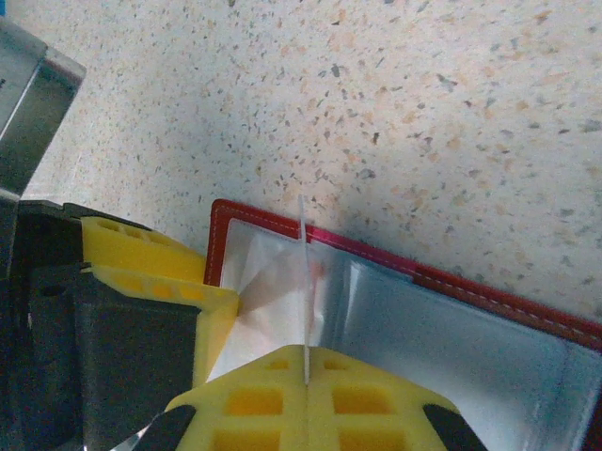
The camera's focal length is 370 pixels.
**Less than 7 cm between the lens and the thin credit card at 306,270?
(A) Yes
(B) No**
B

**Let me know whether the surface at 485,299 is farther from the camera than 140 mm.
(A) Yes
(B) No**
B

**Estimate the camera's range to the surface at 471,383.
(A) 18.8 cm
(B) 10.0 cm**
B

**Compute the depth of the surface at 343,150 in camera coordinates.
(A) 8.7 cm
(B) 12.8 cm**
B

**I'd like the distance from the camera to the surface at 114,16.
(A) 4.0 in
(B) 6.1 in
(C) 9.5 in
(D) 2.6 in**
C

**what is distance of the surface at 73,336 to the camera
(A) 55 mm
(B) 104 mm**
B

